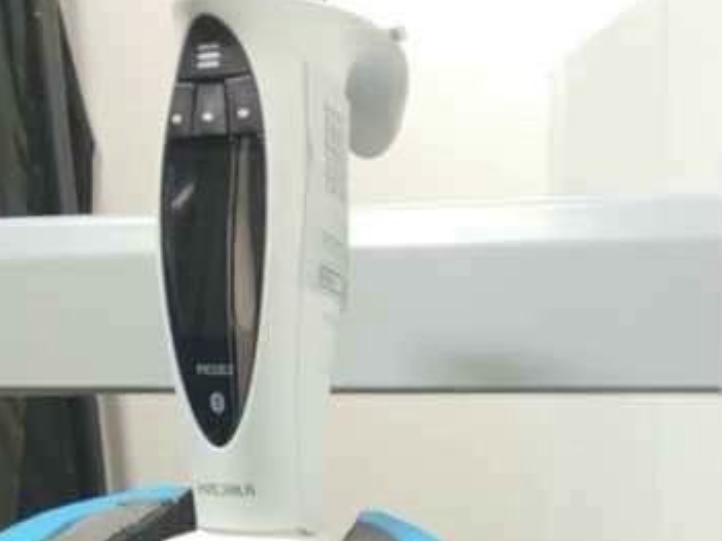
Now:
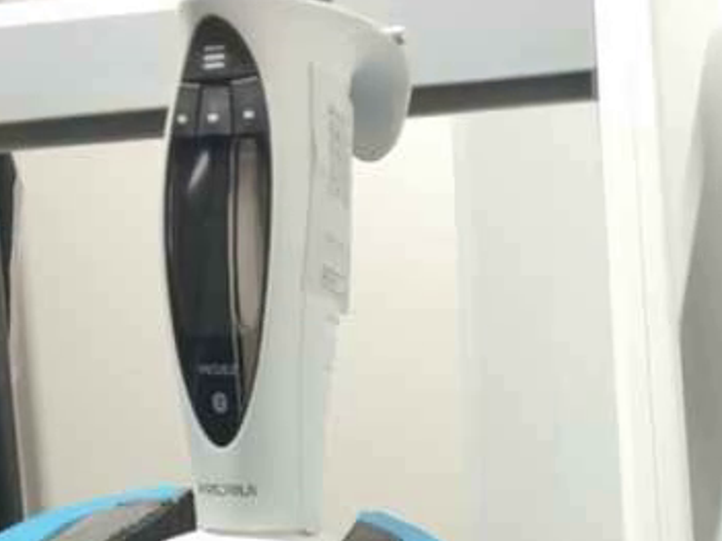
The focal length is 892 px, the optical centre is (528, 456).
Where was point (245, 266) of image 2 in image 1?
moved
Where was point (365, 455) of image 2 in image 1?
[444, 458]
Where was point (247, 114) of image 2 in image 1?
moved
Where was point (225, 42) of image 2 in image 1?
moved
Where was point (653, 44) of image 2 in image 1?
out of view
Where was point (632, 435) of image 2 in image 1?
out of view
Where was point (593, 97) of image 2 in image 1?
out of view
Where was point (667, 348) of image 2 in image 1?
out of view
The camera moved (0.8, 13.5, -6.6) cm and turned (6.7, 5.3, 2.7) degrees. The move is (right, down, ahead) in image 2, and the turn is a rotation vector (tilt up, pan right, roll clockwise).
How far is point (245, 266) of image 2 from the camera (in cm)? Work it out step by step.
Match in image 1: it moved, so can't triangulate
Depth ~ 11.8 cm
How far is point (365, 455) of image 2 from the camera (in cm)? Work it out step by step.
Match in image 1: (444, 458)
Lens distortion: small
With the camera's turn undone = (444, 458) rotated by (-6.7, -5.3, -2.7) degrees = (361, 570)
Shift in y = 570 - 455 = 115 px
Pixels from centre = 570 - 456 = 114 px
Depth = (focal length * move down - pixels from centre * move ahead) / shift = (892 * 13.5 - 114 * (-6.6)) / 115 = (12042 - (-752.4)) / 115 = 12794.4 / 115 = 111.3 cm
